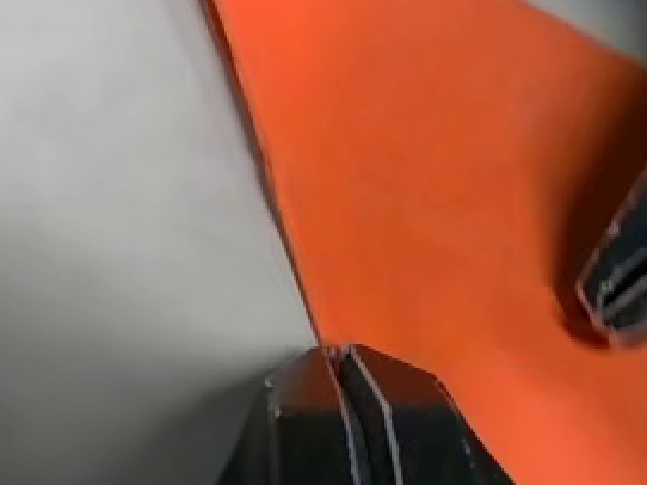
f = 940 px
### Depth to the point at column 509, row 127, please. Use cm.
12.4

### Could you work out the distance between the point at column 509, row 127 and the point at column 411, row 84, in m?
0.014

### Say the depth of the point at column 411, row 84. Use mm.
124

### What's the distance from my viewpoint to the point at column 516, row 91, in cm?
12.7

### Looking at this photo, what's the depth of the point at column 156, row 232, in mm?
104

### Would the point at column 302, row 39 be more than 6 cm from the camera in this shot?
Yep

